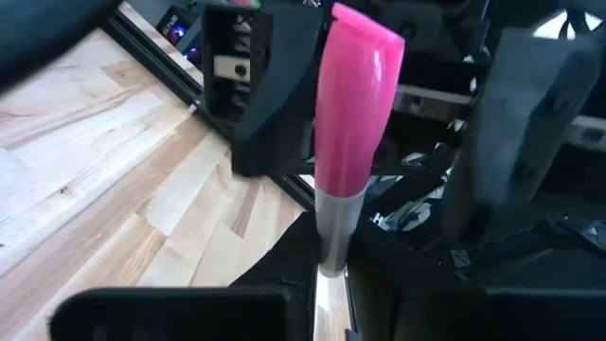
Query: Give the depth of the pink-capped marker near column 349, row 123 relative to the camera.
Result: 2.3 inches
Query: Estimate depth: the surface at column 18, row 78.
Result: 12.8 inches
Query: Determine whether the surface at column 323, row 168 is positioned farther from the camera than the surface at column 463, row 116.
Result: no
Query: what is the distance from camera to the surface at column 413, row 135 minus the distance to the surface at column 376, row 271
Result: 2.7 inches
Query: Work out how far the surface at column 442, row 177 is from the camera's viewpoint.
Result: 24.2 inches
